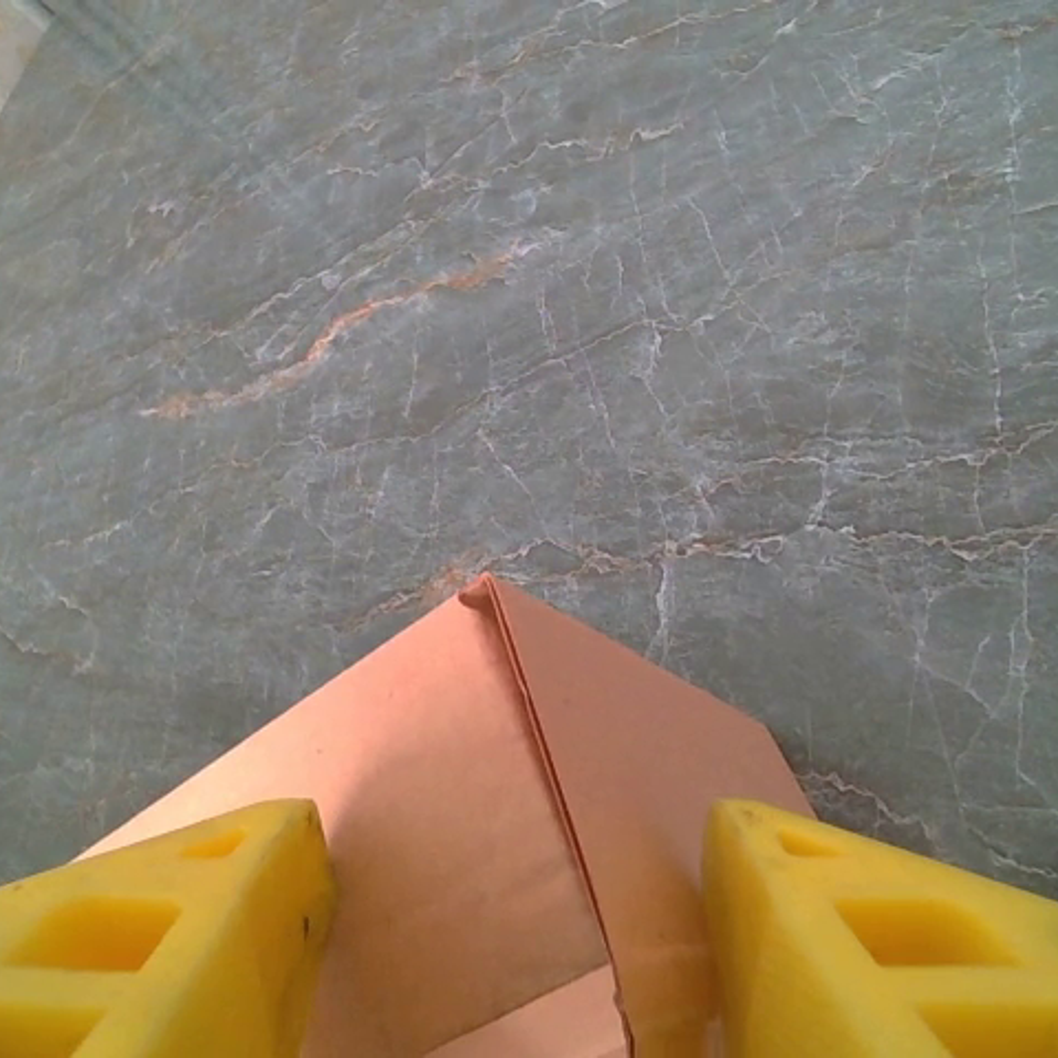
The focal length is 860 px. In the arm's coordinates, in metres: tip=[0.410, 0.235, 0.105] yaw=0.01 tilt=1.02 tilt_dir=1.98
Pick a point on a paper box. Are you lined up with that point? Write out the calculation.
Paper box: at (512, 776)
Going straight down, the gripper lands at: (512, 845)
Gap right in the image ~ 0.002 m
Gap up in the image ~ 0.006 m
Image right, in the arm's axes = (cos(yaw), sin(yaw)) = (cos(0.01), sin(0.01)) = (1.000, 0.010)
Image up, in the arm's axes = (-sin(yaw), cos(yaw)) = (-0.010, 1.000)
Move = gap right * image right + gap up * image up = 0.002 * (1.000, 0.010) + 0.006 * (-0.010, 1.000) = (0.002, 0.006) m
New position = tip + move = (0.410, 0.235) + (0.002, 0.006) = (0.412, 0.241) m
Length of the move = sqrt(0.002**2 + 0.006**2) = 0.006 m
Lined up (within 0.02 m)? 0.006 < 0.02, so yes
